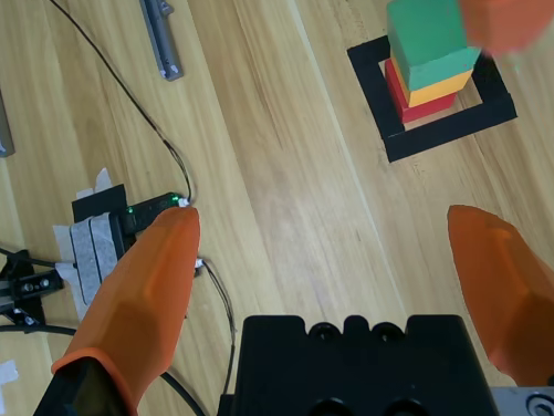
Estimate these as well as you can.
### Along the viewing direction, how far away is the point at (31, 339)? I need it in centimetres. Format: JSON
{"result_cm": 41.5}

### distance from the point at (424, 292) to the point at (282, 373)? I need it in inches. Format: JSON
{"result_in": 11.0}

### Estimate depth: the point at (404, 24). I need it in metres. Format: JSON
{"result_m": 0.224}

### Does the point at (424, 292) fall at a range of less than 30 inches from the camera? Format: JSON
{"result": true}

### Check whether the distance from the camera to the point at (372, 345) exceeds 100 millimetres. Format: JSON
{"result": false}

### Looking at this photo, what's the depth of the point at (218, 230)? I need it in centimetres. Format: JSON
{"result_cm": 37.4}

